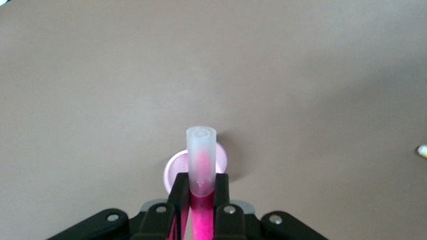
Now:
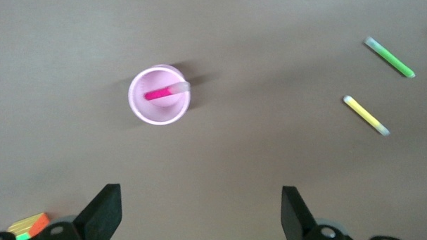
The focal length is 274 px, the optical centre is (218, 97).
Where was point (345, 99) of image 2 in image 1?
[421, 150]
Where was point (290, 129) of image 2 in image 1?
[354, 194]
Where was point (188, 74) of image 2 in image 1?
[228, 144]
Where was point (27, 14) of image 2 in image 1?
[84, 110]
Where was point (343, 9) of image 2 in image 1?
[392, 47]
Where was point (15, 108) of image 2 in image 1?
[81, 193]
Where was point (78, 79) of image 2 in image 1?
[128, 161]
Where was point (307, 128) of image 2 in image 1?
[376, 190]
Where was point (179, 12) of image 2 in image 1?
[209, 85]
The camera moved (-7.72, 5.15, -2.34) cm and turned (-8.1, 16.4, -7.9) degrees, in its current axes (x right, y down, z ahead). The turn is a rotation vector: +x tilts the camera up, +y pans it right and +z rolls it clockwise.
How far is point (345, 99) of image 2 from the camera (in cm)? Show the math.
Same point in image 1: (421, 150)
Lens distortion: small
Without the rotation = (421, 150) rotated by (8.1, -16.4, 7.9) degrees = (311, 124)
Disparity in x = 311 − 345 = -34 px
Pixels from centre = 311 − 218 = 93 px
Depth = (focal length × move right − pixels from centre × move ahead) / disparity = (274 × (-7.72) − 93 × (-2.34)) / (-34) = (-2115.28 − (-217.62)) / (-34) = -1897.66 / (-34) = 55.8 cm
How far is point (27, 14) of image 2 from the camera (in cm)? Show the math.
Same point in image 1: (84, 110)
Lens distortion: small
Without the rotation = (84, 110) rotated by (8.1, -16.4, 7.9) degrees = (-32, 40)
Disparity in x = -32 − 27 = -59 px
Pixels from centre = -32 − 218 = -250 px
Depth = (focal length × move right − pixels from centre × move ahead) / disparity = (274 × (-7.72) − (-250) × (-2.34)) / (-59) = (-2115.28 − 585) / (-59) = -2700.28 / (-59) = 45.8 cm
